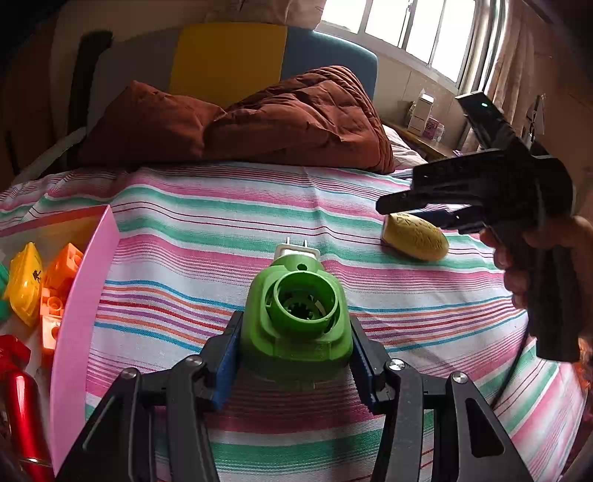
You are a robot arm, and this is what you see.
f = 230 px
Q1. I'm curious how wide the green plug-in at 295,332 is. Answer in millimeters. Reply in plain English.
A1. The true width of the green plug-in at 295,332 is 46 millimeters.

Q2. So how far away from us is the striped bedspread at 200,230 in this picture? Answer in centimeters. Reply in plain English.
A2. From the lens, the striped bedspread at 200,230 is about 16.1 centimeters away.

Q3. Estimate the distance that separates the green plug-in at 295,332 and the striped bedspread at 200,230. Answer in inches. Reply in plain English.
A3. The segment joining the green plug-in at 295,332 and the striped bedspread at 200,230 has a length of 4.6 inches.

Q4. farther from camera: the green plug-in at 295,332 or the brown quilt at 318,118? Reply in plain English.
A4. When the green plug-in at 295,332 and the brown quilt at 318,118 are compared by camera distance, the farther is the brown quilt.

